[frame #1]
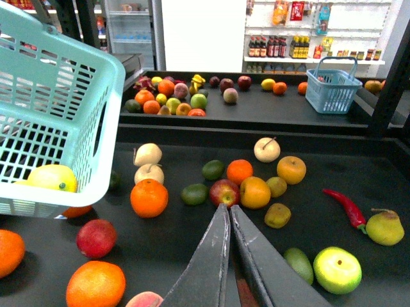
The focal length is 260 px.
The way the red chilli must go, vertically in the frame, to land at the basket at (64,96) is up.
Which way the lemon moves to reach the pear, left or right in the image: right.
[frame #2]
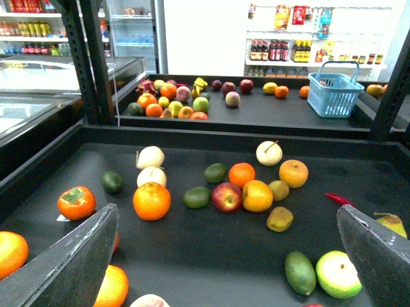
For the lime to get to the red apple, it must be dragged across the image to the left.
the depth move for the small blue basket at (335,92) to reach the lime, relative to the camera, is closer
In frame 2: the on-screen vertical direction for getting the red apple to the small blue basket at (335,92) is up
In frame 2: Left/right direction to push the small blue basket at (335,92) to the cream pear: left.
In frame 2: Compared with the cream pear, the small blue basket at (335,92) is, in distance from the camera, farther.
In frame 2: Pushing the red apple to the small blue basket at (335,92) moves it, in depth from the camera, farther
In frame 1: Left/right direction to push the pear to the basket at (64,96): left.
